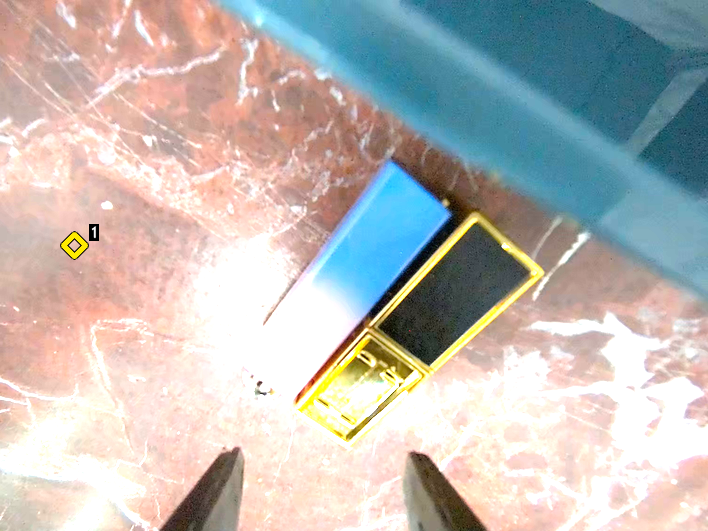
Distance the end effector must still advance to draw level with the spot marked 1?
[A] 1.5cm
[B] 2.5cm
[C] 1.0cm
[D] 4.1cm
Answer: D
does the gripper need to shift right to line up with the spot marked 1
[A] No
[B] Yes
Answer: A
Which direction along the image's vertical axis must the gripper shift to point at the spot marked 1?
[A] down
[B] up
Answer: B
